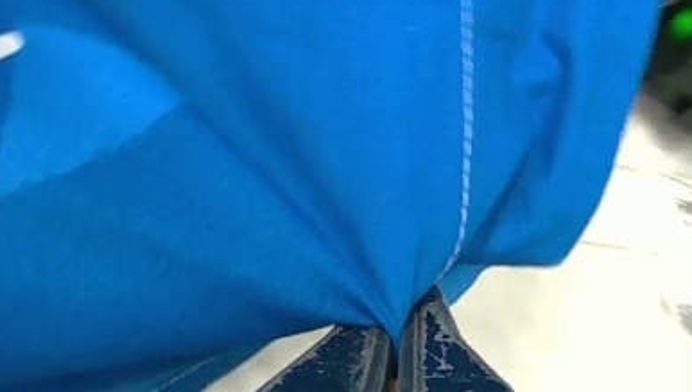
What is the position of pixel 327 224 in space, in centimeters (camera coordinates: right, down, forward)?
(-0.3, 0.5, 13.6)

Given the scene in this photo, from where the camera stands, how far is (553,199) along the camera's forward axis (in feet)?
0.484

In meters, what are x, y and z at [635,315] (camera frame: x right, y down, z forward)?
(0.113, 0.047, 0.290)

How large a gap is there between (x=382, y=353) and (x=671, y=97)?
20.5 cm

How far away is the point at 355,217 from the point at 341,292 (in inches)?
0.51

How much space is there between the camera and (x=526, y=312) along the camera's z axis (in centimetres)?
28.2

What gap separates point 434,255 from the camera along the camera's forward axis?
133 mm

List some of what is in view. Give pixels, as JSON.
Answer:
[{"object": "pillowcase", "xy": [221, 85]}]

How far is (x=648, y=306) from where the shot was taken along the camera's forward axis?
0.291 metres

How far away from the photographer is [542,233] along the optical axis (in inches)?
5.82

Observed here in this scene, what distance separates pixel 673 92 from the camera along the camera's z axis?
263 millimetres

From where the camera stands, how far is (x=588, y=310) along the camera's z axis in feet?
0.941

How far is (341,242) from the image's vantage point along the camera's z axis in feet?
0.438
